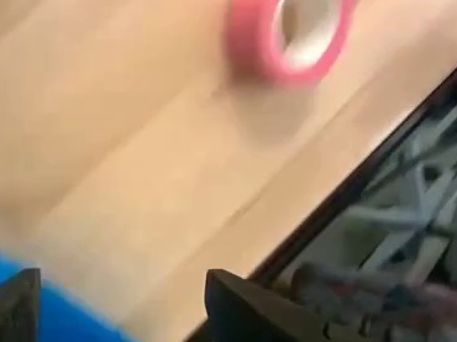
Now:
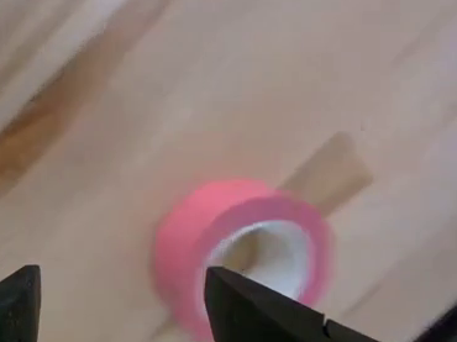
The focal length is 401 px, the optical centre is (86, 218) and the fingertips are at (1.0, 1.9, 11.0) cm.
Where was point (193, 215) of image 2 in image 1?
out of view
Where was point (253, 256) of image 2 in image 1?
[297, 18]
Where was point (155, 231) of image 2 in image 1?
[227, 4]
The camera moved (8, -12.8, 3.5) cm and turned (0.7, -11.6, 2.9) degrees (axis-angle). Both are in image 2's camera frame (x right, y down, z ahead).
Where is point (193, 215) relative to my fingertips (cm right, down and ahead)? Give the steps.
Same point in image 1: out of view, so can't triangulate
Estimated depth ~ 14.6 cm
Right of the camera = (x - centre x) * depth / focal length = (193 - 86) * 14.6 / 401 = 3.9 cm
Down from the camera = (y - centre y) * depth / focal length = (215 - 218) * 14.6 / 401 = -0.1 cm
Offset = (right, down, depth) - fingertips = (3.9, -0.1, 14.6) - (1.0, 1.9, 11.0) = (2.9, -2.0, 3.6) cm
Would closing now pinch that exact spot? no
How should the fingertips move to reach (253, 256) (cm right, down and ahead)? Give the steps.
Same point in image 1: (297, 18)
Lens distortion: small
With the camera's turn undone = (297, 18) rotated by (-0.7, 11.6, -2.9) degrees = (400, -17)
Parallax in y = -17 - 256 = -273 px
Pixels from centre = -17 - 218 = -235 px
Depth = (focal length * move down - pixels from centre * move ahead) / parallax = (401 * (-12.8) - (-235) * 3.5) / (-273) = (-5132.8 - (-822.5)) / (-273) = -4310.3 / (-273) = 15.8 cm
Right of the camera = (x - centre x) * depth / focal length = (253 - 86) * 15.8 / 401 = 6.6 cm
Down from the camera = (y - centre y) * depth / focal length = (256 - 218) * 15.8 / 401 = 1.5 cm
Offset = (right, down, depth) - fingertips = (6.6, 1.5, 15.8) - (1.0, 1.9, 11.0) = (5.6, -0.4, 4.8) cm
Would closing now pinch that exact spot? no
